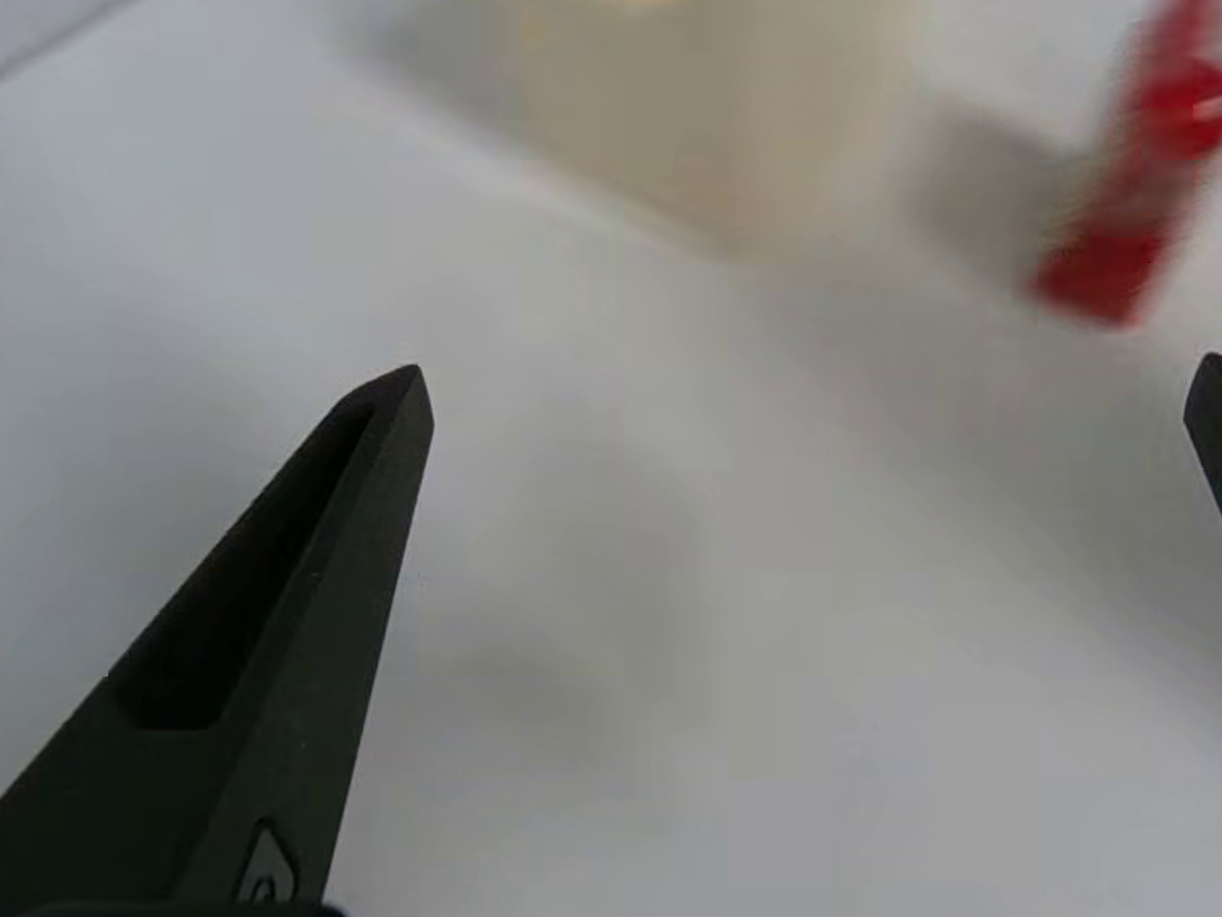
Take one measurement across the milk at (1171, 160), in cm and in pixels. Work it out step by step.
Physical span ≈ 2.8 cm
Edge pixels: (1106, 128), (1210, 180)
Apparent span = √((1210 - 1106)² + (180 - 128)²) = 116 px
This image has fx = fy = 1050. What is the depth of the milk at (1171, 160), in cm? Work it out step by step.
Depth = focal length × physical span / apparent span = 1050 × 2.8 / 116 = 25.3 cm
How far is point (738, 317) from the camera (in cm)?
32.1
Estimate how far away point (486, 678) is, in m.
0.28
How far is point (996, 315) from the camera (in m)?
0.32
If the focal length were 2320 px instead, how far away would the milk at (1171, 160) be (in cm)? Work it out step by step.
Depth = focal length × physical span / apparent span = 2320 × 2.8 / 116 = 56.0 cm
